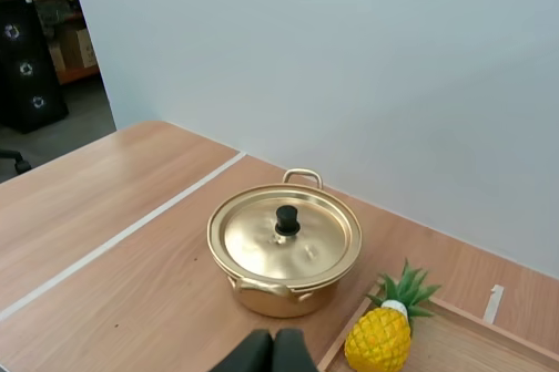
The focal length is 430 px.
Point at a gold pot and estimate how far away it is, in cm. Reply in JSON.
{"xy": [283, 238], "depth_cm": 46.6}
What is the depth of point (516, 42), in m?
0.45
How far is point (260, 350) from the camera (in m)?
0.10
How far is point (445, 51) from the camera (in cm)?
48.8
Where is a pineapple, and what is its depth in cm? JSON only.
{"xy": [377, 345], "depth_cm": 38.7}
